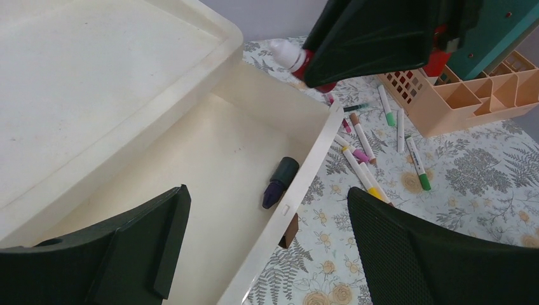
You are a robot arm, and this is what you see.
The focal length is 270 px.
If the image is revealed gradually from the bottom up, which of the red bottle at pixel (292, 56) or the purple bottle at pixel (285, 173) appears first?
Answer: The purple bottle.
If the rule is 'grab the red bottle at pixel (292, 56) unless it is closer to the camera than the purple bottle at pixel (285, 173)', should the red bottle at pixel (292, 56) be grabbed?
Answer: No.
Dragging both straight at the camera, does the purple bottle at pixel (285, 173) reach it before the red bottle at pixel (292, 56)?
Answer: No.
